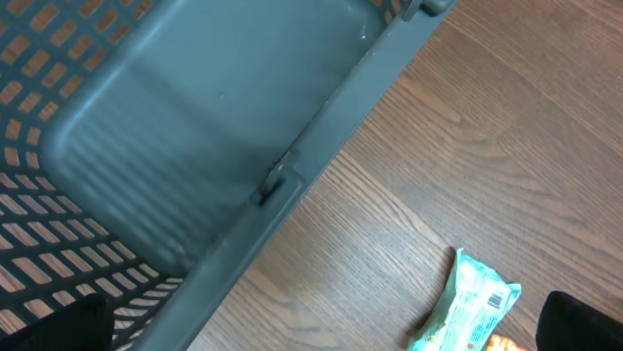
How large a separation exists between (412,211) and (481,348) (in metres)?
0.15

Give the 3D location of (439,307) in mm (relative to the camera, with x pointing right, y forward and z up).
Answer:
(135, 393, -140)

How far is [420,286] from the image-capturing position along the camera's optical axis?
40.6 centimetres

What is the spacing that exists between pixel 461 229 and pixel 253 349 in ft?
0.86

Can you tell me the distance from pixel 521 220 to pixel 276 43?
1.110 feet

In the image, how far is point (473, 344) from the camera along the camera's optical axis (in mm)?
369

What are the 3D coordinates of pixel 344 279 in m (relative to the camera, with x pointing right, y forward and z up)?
(0.036, 0.406, -0.113)

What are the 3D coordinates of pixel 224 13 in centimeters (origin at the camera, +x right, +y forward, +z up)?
(-9.7, 41.9, 18.0)

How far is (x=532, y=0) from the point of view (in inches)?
18.09

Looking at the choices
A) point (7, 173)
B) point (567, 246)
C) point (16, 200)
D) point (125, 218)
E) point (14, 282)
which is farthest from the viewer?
point (567, 246)

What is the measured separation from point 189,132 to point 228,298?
7.15 inches

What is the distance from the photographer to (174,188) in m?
0.39

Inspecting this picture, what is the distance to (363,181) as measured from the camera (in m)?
0.42

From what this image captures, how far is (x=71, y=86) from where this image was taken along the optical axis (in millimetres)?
378

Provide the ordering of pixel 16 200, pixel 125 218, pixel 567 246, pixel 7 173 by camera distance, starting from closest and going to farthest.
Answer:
1. pixel 16 200
2. pixel 7 173
3. pixel 125 218
4. pixel 567 246

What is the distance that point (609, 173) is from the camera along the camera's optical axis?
1.408 feet

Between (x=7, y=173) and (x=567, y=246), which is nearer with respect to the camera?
(x=7, y=173)

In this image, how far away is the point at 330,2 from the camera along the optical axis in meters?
0.42

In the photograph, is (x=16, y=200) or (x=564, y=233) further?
(x=564, y=233)

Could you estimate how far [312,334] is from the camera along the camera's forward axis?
0.40 metres

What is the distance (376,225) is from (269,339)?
0.554 feet

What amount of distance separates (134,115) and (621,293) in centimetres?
56.7

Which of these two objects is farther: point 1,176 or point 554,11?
point 554,11
